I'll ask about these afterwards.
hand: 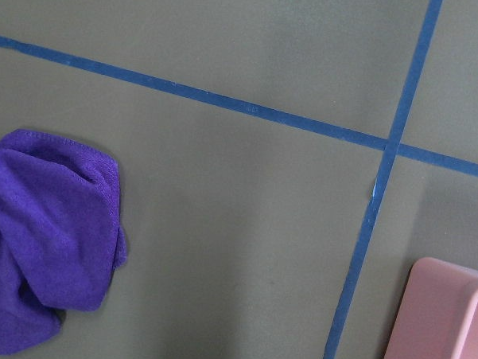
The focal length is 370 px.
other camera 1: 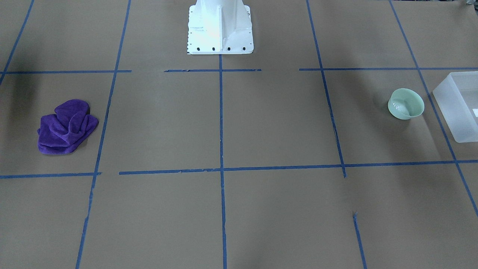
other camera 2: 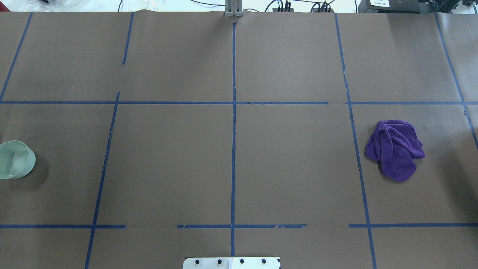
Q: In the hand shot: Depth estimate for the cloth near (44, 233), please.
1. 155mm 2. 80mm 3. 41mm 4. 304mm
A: 4
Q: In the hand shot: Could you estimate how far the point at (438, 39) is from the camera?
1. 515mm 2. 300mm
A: 2
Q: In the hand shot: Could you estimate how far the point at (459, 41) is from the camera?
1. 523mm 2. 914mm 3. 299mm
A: 3
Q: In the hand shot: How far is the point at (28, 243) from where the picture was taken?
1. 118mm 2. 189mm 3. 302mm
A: 3
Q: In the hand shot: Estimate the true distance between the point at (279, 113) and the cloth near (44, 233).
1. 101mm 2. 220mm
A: 2
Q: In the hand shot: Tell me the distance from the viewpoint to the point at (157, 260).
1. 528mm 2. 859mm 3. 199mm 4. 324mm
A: 4
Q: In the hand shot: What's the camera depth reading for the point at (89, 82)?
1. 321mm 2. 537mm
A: 1
